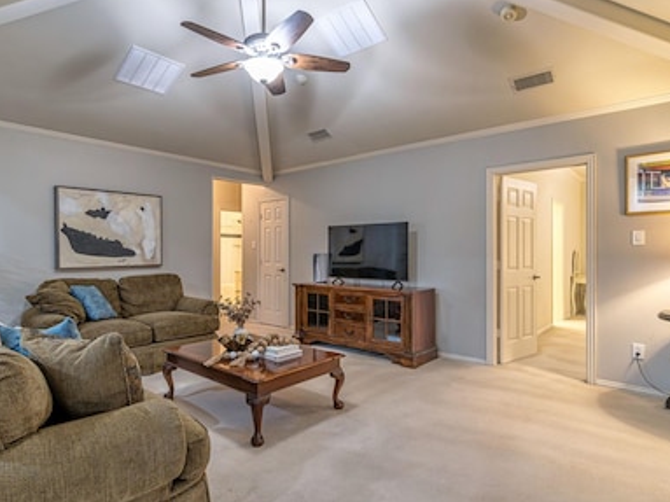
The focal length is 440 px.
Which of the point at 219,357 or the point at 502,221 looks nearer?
the point at 219,357

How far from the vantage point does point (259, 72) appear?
9.03 feet

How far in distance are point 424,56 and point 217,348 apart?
2998mm

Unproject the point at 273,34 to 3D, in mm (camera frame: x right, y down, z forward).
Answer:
(-380, -1293, 2578)

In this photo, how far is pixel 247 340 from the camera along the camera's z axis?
10.5ft

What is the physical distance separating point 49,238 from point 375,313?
3.58m

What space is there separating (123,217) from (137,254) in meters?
0.46

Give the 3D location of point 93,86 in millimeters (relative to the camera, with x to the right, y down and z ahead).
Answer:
(-2313, -1567, 3938)

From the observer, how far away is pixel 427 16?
3405 mm

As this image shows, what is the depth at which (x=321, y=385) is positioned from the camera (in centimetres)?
383

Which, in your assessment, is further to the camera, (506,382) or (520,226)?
(520,226)

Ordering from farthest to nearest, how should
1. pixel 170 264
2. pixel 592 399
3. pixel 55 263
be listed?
1. pixel 170 264
2. pixel 55 263
3. pixel 592 399

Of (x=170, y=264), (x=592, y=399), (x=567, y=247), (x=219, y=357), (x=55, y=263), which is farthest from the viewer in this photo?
(x=567, y=247)

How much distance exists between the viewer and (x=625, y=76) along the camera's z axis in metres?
3.66

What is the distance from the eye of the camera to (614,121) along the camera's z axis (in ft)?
13.1

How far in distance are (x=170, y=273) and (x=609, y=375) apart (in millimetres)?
4649

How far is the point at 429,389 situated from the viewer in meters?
3.86

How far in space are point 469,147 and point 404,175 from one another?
782 mm

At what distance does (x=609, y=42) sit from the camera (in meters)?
3.39

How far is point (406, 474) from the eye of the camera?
7.90 feet

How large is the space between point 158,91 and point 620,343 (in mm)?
4847

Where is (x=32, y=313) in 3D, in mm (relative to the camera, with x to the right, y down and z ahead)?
(-2809, 580, 3772)
